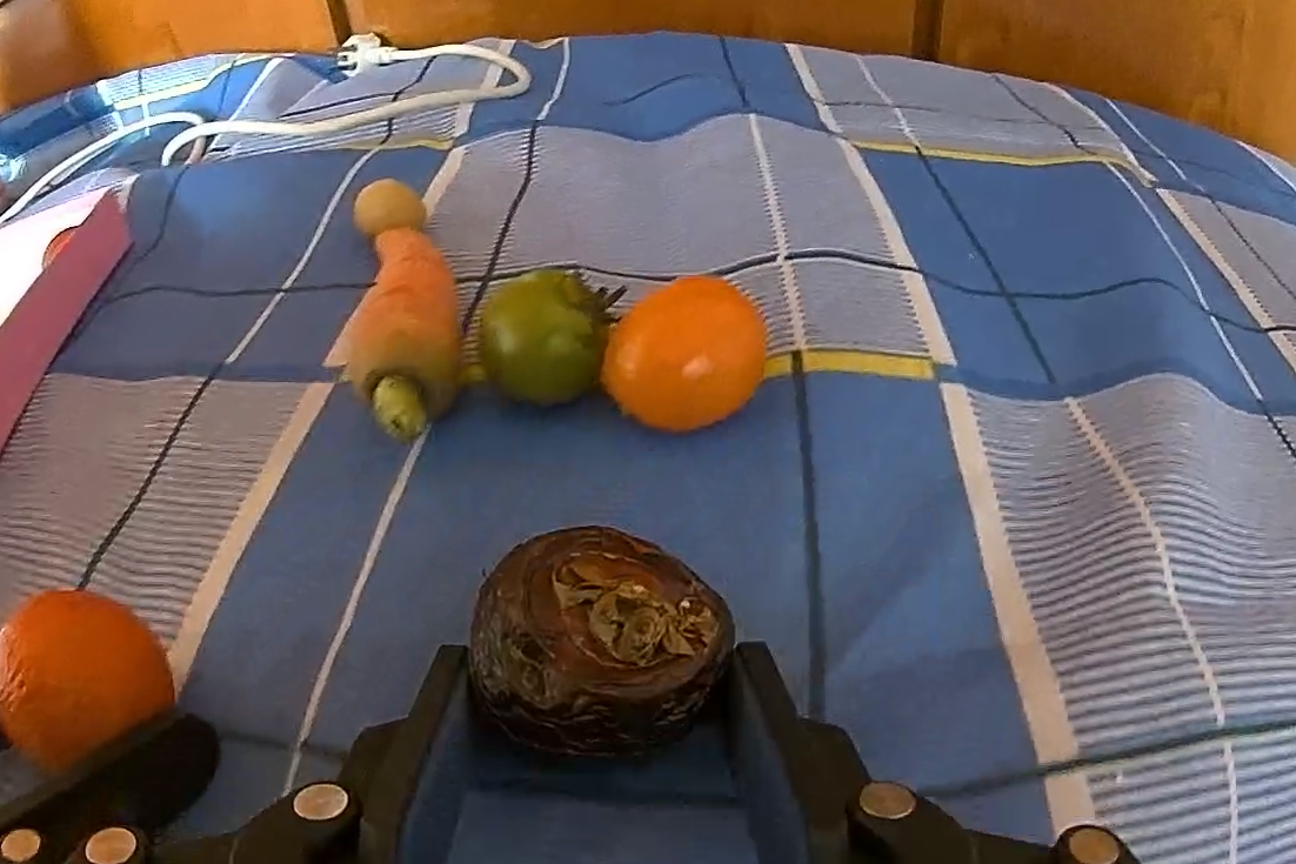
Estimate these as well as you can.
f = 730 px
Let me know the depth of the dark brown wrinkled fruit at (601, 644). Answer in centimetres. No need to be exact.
10 centimetres

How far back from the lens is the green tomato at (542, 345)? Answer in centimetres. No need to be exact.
16 centimetres

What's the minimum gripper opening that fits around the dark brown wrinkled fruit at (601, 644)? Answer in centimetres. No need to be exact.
4 centimetres

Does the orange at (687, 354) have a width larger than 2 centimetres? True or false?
true

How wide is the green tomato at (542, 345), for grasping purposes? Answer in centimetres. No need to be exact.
3 centimetres

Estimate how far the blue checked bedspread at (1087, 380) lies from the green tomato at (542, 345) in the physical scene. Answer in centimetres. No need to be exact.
15 centimetres

